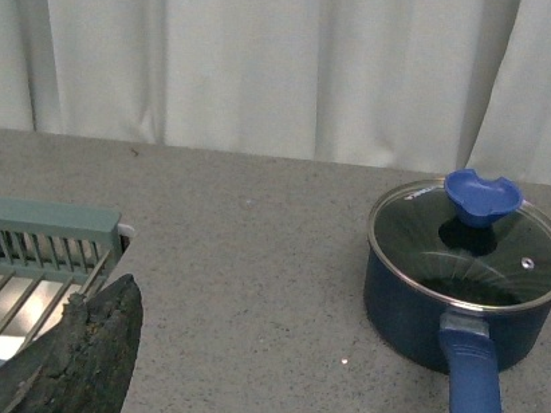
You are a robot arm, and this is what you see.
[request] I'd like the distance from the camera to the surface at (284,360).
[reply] 0.444 metres.
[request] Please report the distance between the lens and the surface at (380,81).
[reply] 0.651 metres.
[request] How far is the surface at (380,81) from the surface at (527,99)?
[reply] 0.177 metres.
